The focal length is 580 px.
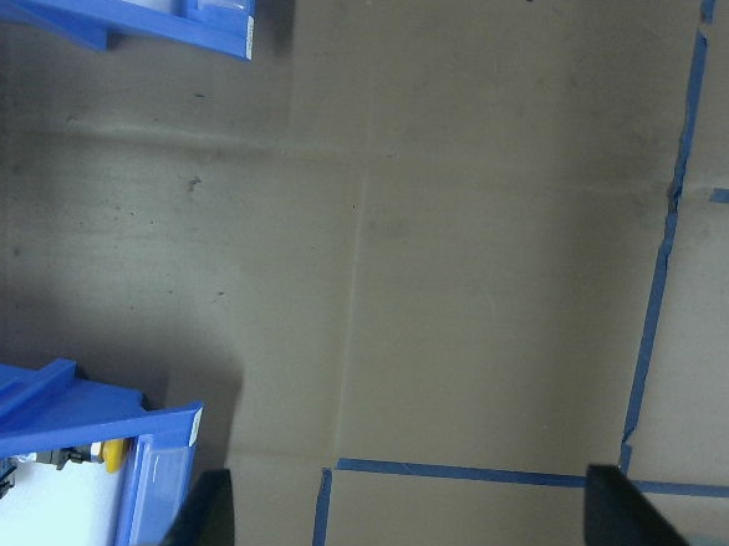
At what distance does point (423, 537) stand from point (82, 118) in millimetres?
417

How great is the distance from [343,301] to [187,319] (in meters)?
0.119

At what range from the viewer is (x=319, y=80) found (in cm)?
40.9

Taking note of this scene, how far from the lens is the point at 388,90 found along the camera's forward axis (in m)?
0.412

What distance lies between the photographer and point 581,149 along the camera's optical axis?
42.4 cm

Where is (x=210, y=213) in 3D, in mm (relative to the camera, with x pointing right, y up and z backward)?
(-113, 44, -423)

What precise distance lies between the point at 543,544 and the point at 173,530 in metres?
0.443

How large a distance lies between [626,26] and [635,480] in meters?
0.355

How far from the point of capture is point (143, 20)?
312 millimetres

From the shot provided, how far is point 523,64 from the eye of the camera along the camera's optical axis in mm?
412

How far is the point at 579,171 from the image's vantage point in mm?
427

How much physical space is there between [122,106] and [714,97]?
16.90 inches

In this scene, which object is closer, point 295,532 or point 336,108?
point 336,108

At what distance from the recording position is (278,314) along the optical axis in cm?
43.8

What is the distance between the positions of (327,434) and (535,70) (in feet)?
1.037

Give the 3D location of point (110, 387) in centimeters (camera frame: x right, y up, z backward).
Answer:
(-19.2, -8.7, -43.5)

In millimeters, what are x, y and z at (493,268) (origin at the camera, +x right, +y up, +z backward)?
(98, 4, -437)

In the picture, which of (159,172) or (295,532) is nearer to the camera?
(159,172)

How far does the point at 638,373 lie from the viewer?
1.495ft

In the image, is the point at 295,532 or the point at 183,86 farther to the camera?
the point at 295,532

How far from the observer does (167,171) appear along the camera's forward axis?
41.7 centimetres
